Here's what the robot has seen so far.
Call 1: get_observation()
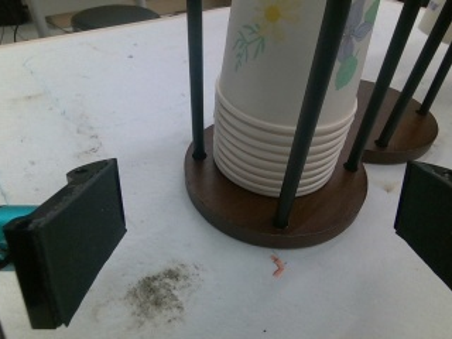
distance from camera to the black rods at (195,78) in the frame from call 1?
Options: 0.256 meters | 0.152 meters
0.152 meters
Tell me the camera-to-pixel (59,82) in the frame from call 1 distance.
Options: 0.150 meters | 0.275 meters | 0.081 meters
0.275 meters
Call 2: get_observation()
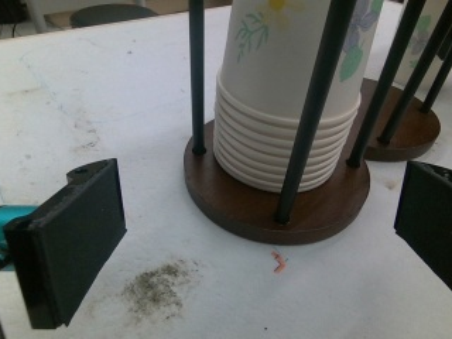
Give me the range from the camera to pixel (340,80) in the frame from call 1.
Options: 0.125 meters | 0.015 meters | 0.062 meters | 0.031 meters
0.125 meters
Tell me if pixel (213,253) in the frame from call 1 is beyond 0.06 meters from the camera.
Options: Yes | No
Yes
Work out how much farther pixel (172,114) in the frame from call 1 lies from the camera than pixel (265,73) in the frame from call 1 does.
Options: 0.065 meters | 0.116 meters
0.116 meters
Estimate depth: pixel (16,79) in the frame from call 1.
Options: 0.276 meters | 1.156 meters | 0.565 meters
0.276 meters
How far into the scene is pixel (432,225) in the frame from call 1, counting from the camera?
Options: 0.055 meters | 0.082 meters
0.082 meters
